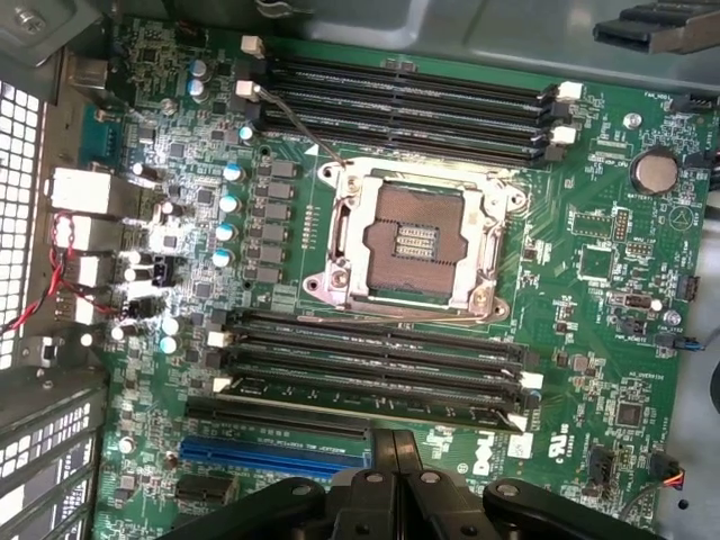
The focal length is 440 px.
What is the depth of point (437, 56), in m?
0.220
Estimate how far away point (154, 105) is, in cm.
21.9
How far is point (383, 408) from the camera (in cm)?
20.3
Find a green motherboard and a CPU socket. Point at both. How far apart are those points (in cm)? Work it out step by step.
Green motherboard: at (588, 281), depth ≈ 22.3 cm
CPU socket: at (419, 227), depth ≈ 22.2 cm
Gap in the image plane ≈ 9.0 cm
Depth gap = 22.3 - 22.2 = 0.1 cm
Total distance = sqrt(gap in the image plane^2 + depth gap^2) = sqrt(9.0^2 + 0.1^2) = 9.0 cm
